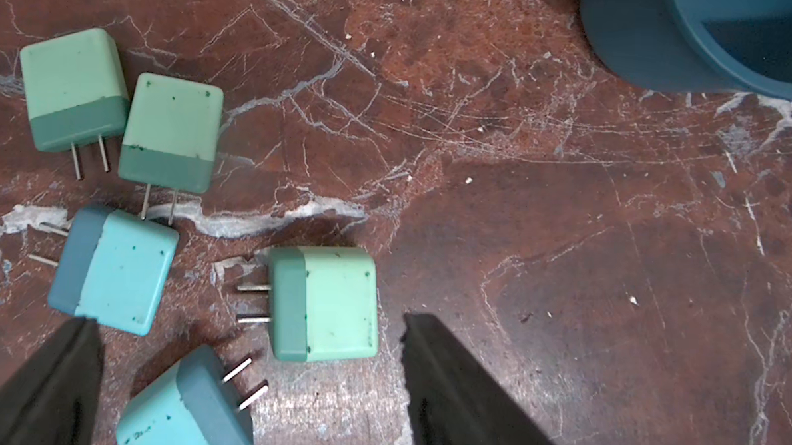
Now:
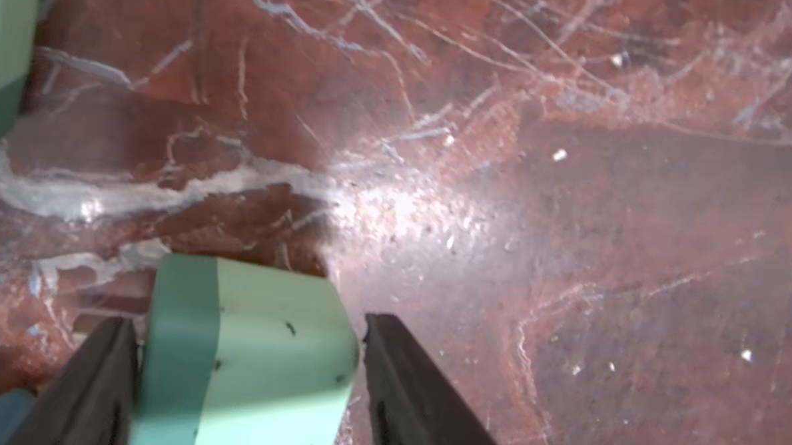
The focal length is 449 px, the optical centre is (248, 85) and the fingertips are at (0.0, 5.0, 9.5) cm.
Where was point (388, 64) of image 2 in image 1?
[371, 143]
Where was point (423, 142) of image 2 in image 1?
[396, 180]
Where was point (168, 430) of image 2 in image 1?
[292, 327]
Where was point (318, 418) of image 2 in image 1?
[363, 302]
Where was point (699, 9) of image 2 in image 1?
[511, 101]
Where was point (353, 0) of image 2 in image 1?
[349, 117]
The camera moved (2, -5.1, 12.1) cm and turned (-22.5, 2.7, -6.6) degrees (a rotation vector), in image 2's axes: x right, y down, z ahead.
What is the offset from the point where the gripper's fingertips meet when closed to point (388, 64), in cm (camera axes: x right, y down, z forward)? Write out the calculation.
Same point in image 1: (371, 143)
Lens distortion: small
Corrected for the turn = (371, 143) rotated by (22.5, -2.7, 6.6) degrees = (353, -23)
Disparity in y = -23 - 64 = -87 px
Pixels from centre = -23 - 85 = -108 px
Depth = (focal length * move down - pixels from centre * move ahead) / disparity = (449 * (-5.1) - (-108) * 12.1) / (-87) = (-2289.9 - (-1306.8)) / (-87) = -983.1 / (-87) = 11.3 cm
Right of the camera = (x - centre x) * depth / focal length = (388 - 248) * 11.3 / 449 = 3.5 cm
Down from the camera = (y - centre y) * depth / focal length = (64 - 85) * 11.3 / 449 = -0.5 cm
From the fingertips = (right, down, depth) - fingertips = (3.5, -0.5, 11.3) - (0.0, 5.0, 9.5) = (3.5, -5.5, 1.8) cm
Between the fingers? no
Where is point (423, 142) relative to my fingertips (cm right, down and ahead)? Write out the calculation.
Same point in image 1: (396, 180)
Lens distortion: small
Corrected for the turn = (396, 180) rotated by (22.5, -2.7, 6.6) degrees = (370, 17)
Disparity in y = 17 - 142 = -125 px
Pixels from centre = 17 - 85 = -68 px
Depth = (focal length * move down - pixels from centre * move ahead) / disparity = (449 * (-5.1) - (-68) * 12.1) / (-125) = (-2289.9 - (-822.8)) / (-125) = -1467.1 / (-125) = 11.7 cm
Right of the camera = (x - centre x) * depth / focal length = (423 - 248) * 11.7 / 449 = 4.6 cm
Down from the camera = (y - centre y) * depth / focal length = (142 - 85) * 11.7 / 449 = 1.5 cm
From the fingertips = (right, down, depth) - fingertips = (4.6, 1.5, 11.7) - (0.0, 5.0, 9.5) = (4.6, -3.5, 2.2) cm
Between the fingers? no
